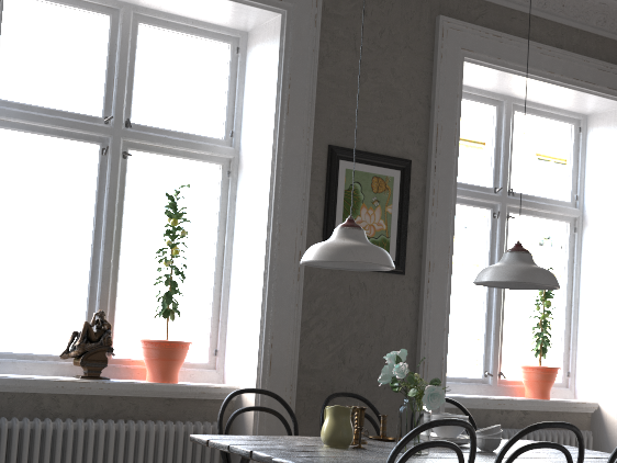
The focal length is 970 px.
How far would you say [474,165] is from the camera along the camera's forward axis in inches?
419

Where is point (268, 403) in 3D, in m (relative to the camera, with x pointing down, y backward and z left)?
(0.83, -4.66, 0.19)

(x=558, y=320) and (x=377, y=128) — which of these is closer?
(x=377, y=128)

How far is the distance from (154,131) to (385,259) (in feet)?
5.54

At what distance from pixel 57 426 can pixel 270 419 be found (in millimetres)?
1014

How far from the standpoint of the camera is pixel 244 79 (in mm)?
5177

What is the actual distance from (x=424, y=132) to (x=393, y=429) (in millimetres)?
1602

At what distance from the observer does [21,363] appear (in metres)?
4.47

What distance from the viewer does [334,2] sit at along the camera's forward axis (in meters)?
5.06

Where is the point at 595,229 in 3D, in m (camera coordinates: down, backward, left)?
(-0.01, -6.28, -1.84)

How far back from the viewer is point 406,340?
16.9 feet

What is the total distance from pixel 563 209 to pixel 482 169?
14.5 feet

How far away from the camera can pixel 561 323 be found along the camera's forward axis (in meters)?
6.32

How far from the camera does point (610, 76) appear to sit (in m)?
6.03

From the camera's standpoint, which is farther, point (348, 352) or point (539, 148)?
point (539, 148)

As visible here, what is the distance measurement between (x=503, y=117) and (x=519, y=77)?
0.44 m

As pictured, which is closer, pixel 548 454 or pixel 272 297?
pixel 548 454

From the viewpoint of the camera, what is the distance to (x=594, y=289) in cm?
622

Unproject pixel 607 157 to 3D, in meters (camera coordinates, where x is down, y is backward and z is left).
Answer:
(-0.47, -6.27, -1.90)

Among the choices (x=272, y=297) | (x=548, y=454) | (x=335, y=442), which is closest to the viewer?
(x=335, y=442)

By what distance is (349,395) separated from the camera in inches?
188

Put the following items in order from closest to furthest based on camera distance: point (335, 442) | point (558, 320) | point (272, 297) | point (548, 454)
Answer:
point (335, 442) < point (548, 454) < point (272, 297) < point (558, 320)

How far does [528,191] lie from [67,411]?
7634mm
